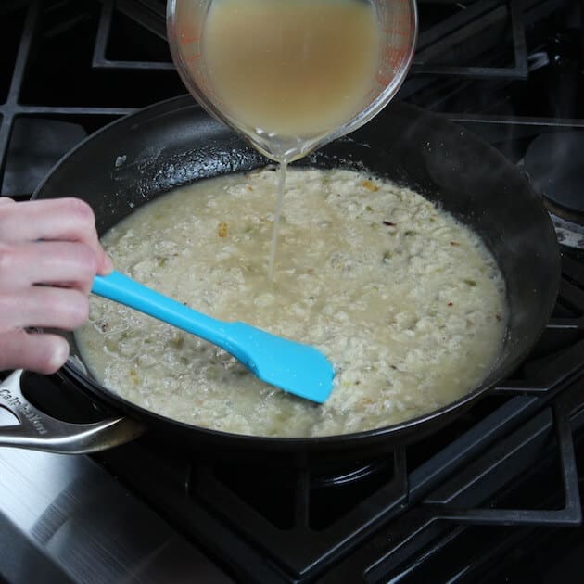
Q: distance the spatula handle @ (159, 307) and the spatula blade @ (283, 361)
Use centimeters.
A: Approximately 8.2 centimeters.
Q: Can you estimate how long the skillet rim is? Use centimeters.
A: I'd guess 26.6 centimeters.
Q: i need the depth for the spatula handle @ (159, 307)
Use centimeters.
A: Its depth is about 66.6 centimeters.
